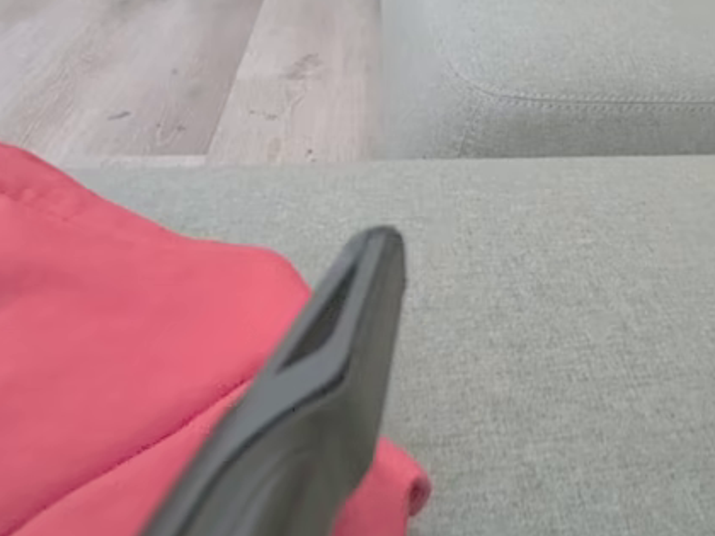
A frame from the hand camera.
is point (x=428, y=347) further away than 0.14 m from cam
Yes.
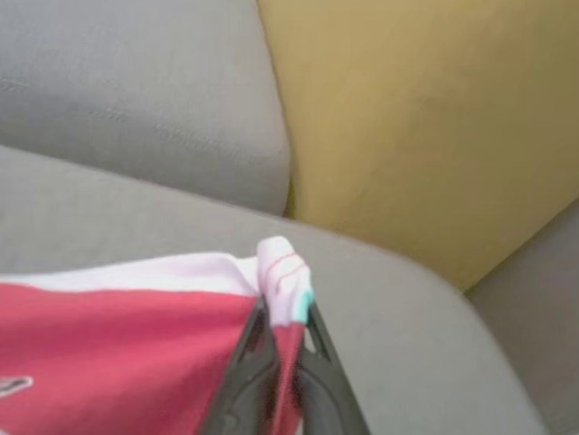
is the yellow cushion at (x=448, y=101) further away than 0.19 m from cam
Yes.
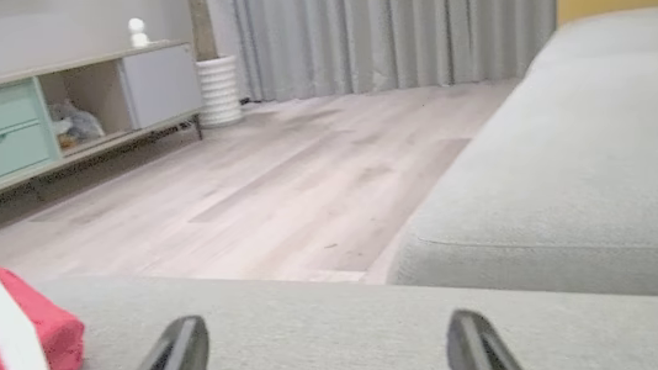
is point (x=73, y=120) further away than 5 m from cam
No.
